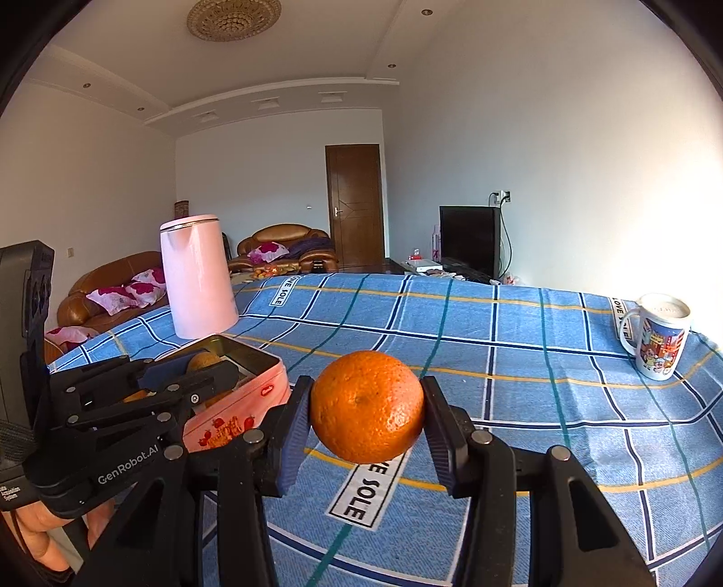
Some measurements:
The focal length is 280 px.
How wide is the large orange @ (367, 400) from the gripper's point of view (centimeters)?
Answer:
4.1 cm
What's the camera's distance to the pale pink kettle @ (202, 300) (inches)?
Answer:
16.8 in
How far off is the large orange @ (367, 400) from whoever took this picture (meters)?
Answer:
0.093 m
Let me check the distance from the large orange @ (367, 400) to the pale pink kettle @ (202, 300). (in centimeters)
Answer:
44.1 cm
